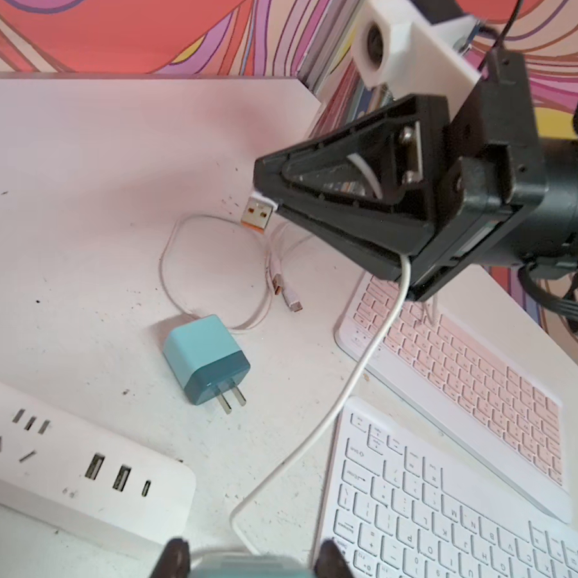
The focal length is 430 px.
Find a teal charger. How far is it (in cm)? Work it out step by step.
Position in the image: (206, 361)
Endpoints: (179, 384), (240, 348)
Size in pixels = sqrt((240 - 179)**2 + (384 - 348)**2) = 71 px
Real size ~ 4.4 cm
Distance from the camera = focal length * real size / size in pixels = 430 * 4.4 / 71 = 26.6 cm
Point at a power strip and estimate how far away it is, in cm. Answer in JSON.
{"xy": [31, 457], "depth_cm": 19.8}
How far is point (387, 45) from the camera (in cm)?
22.7
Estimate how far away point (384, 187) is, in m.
0.212
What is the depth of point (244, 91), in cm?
56.2
